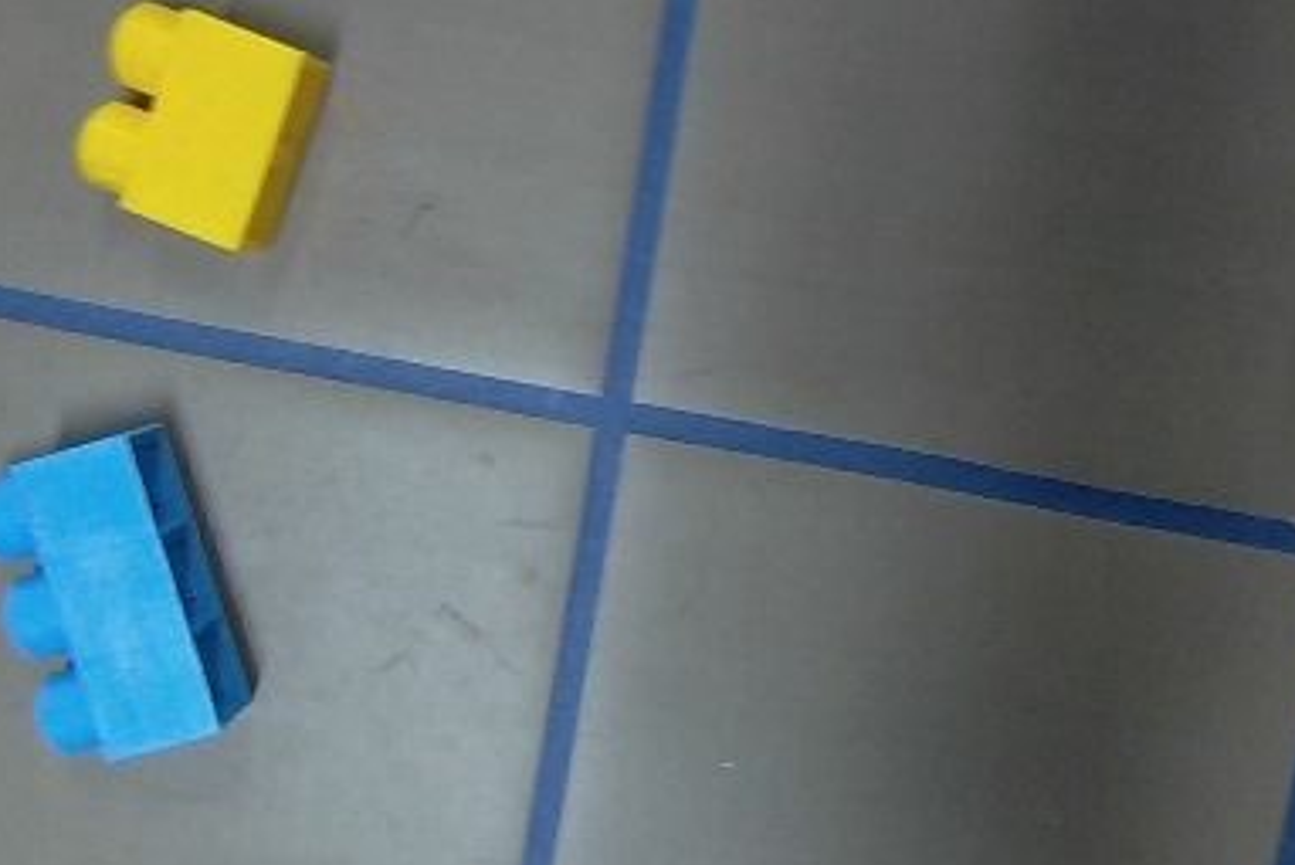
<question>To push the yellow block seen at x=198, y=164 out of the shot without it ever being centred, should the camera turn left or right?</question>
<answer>Right.</answer>
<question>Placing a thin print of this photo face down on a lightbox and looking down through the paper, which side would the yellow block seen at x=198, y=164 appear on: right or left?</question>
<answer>Right.</answer>
